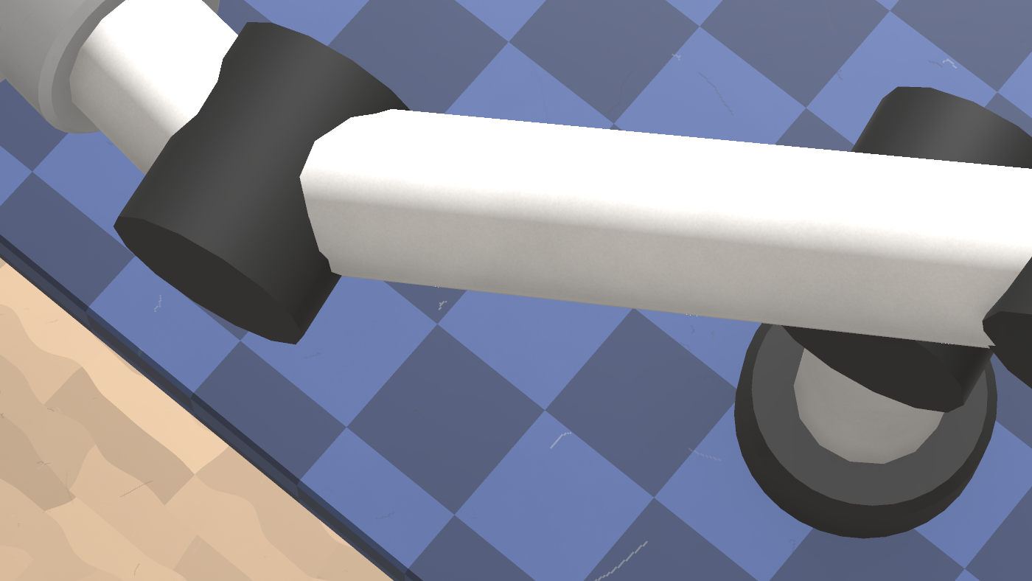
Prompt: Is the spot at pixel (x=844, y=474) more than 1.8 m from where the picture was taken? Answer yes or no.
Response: No.

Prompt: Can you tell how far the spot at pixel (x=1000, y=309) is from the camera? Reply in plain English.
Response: Roughly 1.01 m.

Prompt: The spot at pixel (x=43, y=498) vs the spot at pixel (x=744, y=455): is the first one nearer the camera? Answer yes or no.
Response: No.

